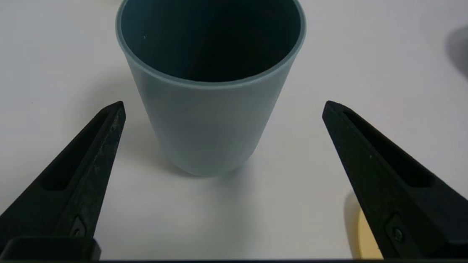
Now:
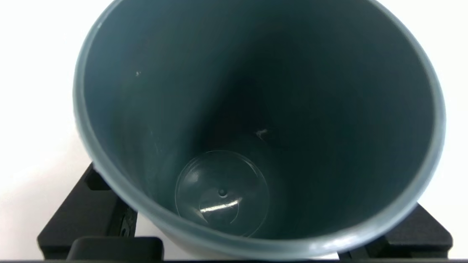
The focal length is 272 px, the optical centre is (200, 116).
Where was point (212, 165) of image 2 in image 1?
hidden
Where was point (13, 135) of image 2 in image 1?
[44, 105]
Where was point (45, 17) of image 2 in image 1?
[59, 16]
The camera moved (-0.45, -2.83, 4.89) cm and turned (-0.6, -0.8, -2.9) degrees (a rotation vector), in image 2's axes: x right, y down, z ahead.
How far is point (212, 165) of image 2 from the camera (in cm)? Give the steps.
Match in image 1: hidden, so can't triangulate
Depth by eye ≈ 16.4 cm
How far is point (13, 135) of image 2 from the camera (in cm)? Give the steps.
Match in image 1: (44, 105)
Lens distortion: small
With the camera's turn undone = (44, 105) rotated by (0.6, 0.8, 2.9) degrees = (50, 95)
Parallax in y = 95 - 135 = -40 px
Pixels from centre = 95 - 116 = -21 px
Depth = (focal length * move down - pixels from centre * move ahead) / parallax = (272 * (-2.83) - (-21) * 4.89) / (-40) = (-769.76 - (-102.69)) / (-40) = -667.07 / (-40) = 16.7 cm
